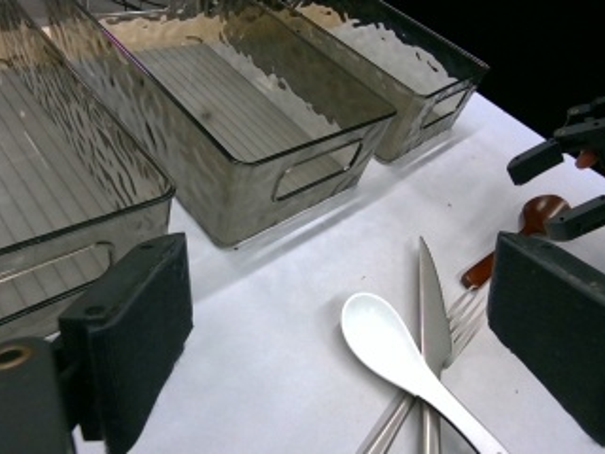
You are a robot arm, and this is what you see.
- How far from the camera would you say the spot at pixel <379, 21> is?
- ~495 millimetres
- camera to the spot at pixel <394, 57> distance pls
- ~498 millimetres
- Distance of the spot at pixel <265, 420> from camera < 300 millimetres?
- Yes
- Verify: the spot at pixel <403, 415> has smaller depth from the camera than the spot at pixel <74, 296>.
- No
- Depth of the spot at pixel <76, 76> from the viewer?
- ~237 millimetres
